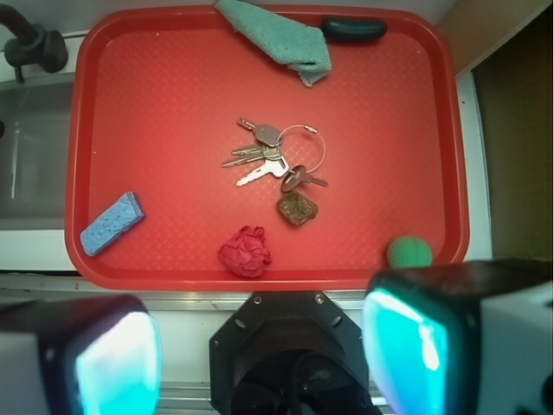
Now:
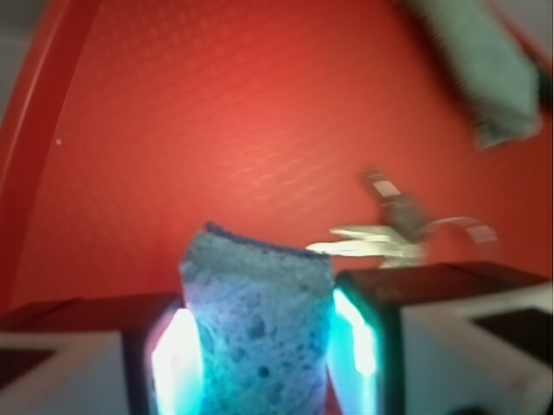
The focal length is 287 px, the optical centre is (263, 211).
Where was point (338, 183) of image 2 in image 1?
[235, 140]
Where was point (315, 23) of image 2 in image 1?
[205, 67]
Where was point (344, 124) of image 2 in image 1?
[231, 110]
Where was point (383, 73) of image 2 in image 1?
[245, 80]
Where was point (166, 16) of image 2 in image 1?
[136, 87]
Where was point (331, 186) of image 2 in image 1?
[231, 142]
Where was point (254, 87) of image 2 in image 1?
[182, 107]
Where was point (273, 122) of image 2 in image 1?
[195, 120]
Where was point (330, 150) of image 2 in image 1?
[226, 125]
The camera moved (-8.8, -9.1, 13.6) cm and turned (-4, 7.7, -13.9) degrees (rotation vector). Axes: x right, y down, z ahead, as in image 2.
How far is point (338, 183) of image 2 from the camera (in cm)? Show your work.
Same point in image 1: (235, 140)
Lens distortion: small
Corrected for the turn = (235, 140) rotated by (4, -7.7, 13.9) degrees = (216, 107)
Disparity in x = 216 - 338 = -122 px
Pixels from centre = 216 - 263 = -47 px
Depth = (focal length * move right - pixels from centre * move ahead) / disparity = (287 * (-8.8) - (-47) * 13.6) / (-122) = (-2525.6 - (-639.2)) / (-122) = -1886.4 / (-122) = 15.5 cm
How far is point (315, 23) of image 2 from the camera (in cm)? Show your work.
Same point in image 1: (205, 67)
Lens distortion: too large to triangulate
Depth by eye ~ 14.8 cm
